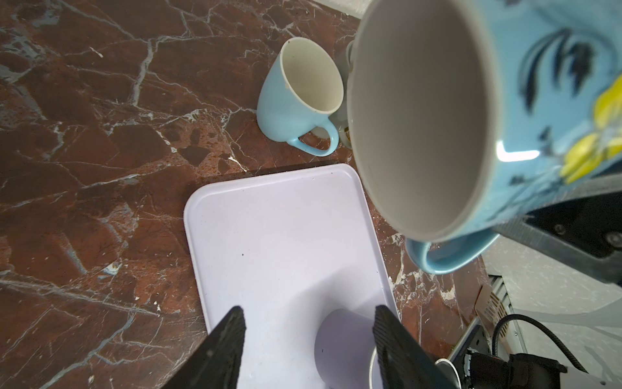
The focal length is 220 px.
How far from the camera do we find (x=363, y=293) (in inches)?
13.51

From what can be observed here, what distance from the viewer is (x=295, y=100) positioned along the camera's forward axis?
22.2 cm

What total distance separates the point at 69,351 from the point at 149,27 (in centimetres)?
31.0

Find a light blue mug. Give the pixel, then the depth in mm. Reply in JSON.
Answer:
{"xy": [296, 97], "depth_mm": 218}

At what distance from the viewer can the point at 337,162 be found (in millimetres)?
375

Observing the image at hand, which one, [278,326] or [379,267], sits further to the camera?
[379,267]

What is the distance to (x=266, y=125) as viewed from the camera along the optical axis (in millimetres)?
284

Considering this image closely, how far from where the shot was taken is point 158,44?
25.6 centimetres

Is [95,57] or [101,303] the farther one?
[95,57]

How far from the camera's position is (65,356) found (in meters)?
0.17

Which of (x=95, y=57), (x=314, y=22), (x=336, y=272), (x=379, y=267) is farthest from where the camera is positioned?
(x=314, y=22)

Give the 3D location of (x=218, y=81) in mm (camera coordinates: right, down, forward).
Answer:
(-120, -138, 287)

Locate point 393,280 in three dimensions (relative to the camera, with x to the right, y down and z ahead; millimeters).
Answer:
(149, 145, 391)

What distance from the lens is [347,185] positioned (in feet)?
1.22

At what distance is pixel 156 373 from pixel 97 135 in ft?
0.70

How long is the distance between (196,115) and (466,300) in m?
0.65

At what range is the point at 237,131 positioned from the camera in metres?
0.29

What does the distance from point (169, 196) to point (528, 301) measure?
0.90 meters
